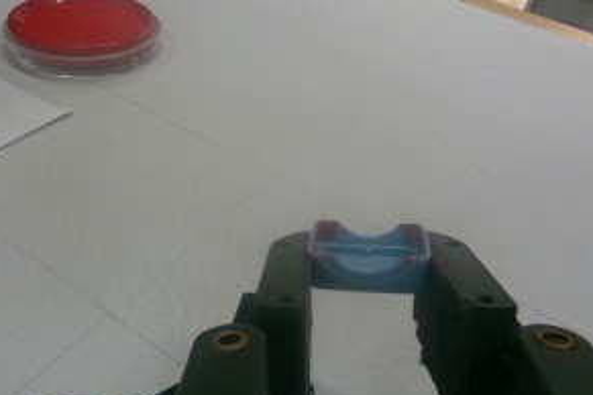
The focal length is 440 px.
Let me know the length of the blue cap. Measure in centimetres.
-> 2.2 cm
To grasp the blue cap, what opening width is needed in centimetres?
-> 1.0 cm
